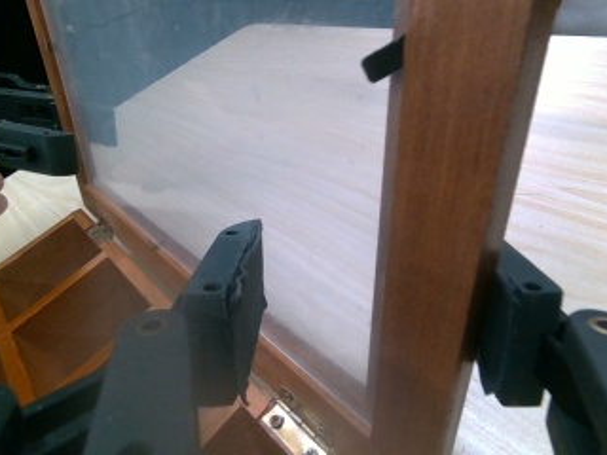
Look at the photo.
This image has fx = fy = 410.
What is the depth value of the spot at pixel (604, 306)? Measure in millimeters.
174 millimeters.
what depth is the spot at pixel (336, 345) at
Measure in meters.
0.104 meters.
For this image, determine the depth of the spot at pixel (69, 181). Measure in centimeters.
43.5 centimeters.
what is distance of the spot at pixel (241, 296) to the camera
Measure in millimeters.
82 millimeters.
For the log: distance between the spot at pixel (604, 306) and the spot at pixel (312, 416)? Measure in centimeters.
13.8 centimeters.
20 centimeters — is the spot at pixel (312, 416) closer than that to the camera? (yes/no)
Yes.
